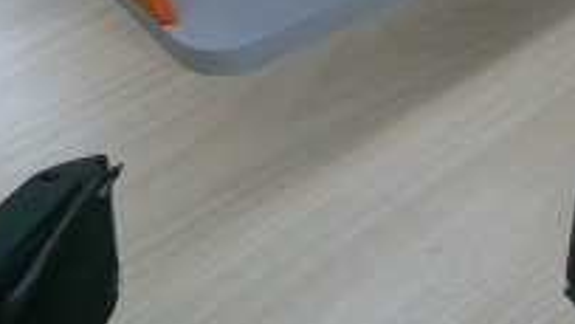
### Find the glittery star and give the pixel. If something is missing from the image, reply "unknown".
unknown

### Find the depth of the tabletop at <334, 226>. If something is missing from the image, reply "unknown".
That's 18.0cm.

